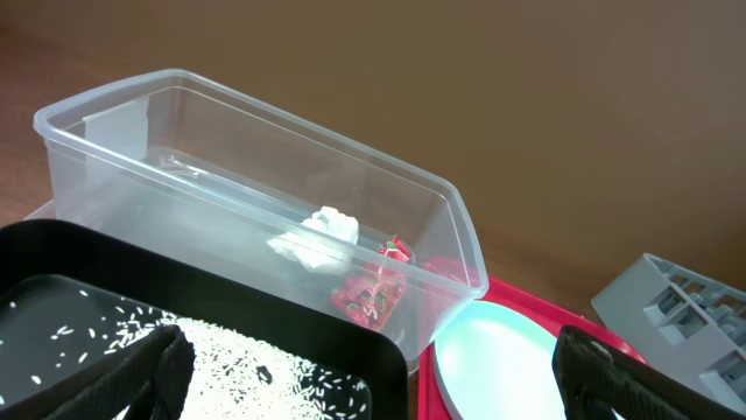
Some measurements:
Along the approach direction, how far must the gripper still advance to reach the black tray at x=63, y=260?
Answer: About 0.142 m.
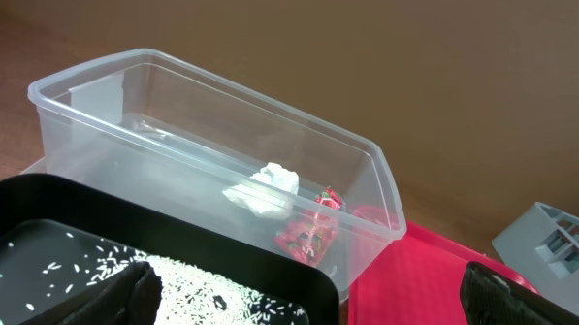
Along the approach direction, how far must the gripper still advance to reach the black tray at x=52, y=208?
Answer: About 0.142 m.
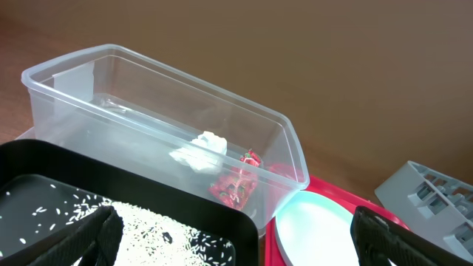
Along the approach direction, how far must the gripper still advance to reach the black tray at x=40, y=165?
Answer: About 0.142 m.
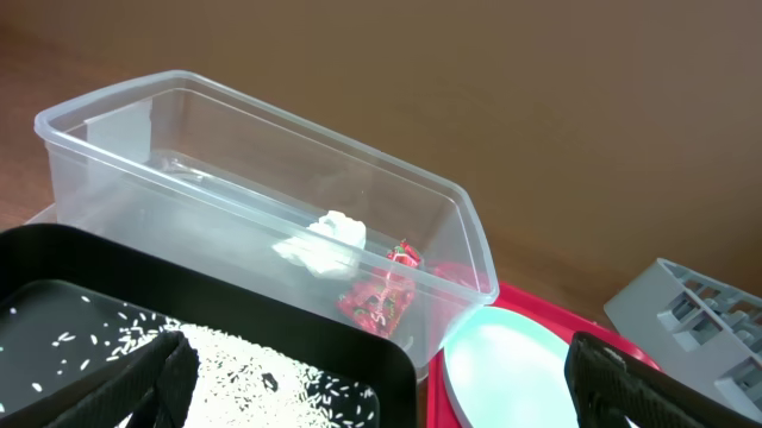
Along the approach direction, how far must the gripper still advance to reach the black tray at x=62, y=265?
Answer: About 0.142 m.
